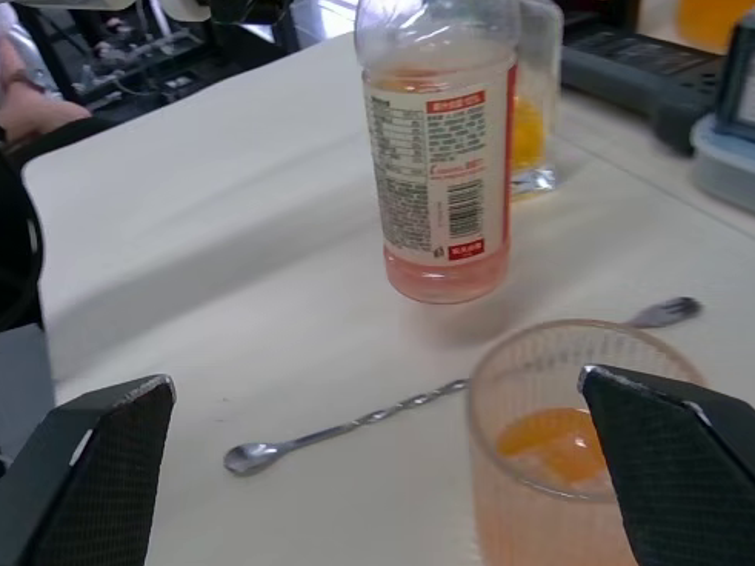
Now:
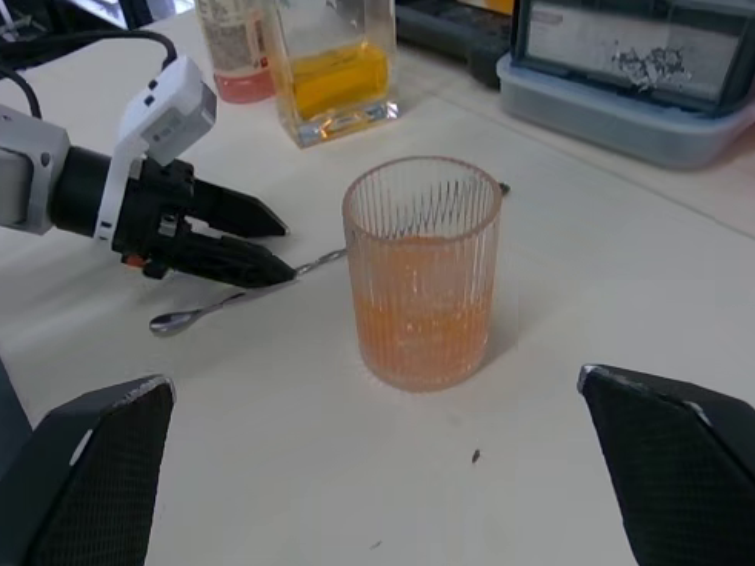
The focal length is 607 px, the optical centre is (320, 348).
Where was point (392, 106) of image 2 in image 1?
[546, 173]
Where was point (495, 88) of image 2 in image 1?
[687, 155]
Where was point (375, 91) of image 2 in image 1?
[527, 158]
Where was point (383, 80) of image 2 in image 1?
[538, 146]
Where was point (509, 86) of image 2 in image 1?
[710, 161]
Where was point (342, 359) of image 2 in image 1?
[451, 546]
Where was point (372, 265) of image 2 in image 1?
[502, 483]
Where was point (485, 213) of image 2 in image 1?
hidden
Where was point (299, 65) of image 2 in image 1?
hidden
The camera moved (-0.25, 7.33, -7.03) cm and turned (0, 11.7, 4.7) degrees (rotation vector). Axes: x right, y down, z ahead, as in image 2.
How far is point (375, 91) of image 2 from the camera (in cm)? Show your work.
Same point in image 1: (527, 158)
Lens distortion: small
Corrected for the turn = (527, 158) rotated by (0, -11.7, -4.7) degrees = (381, 156)
Parallax in y = 156 - 91 = 65 px
Pixels from centre = 156 - 348 = -192 px
Depth = (focal length * move down - pixels from centre * move ahead) / parallax = (607 * 7.33 - (-192) * (-7.03)) / 65 = (4449.31 - 1349.76) / 65 = 3099.55 / 65 = 47.7 cm
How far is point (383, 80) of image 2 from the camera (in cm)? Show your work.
Same point in image 1: (538, 146)
Lens distortion: small
Corrected for the turn = (538, 146) rotated by (0, -11.7, -4.7) degrees = (390, 144)
Parallax in y = 144 - 80 = 64 px
Pixels from centre = 144 - 348 = -204 px
Depth = (focal length * move down - pixels from centre * move ahead) / parallax = (607 * 7.33 - (-204) * (-7.03)) / 64 = (4449.31 - 1434.12) / 64 = 3015.19 / 64 = 47.1 cm
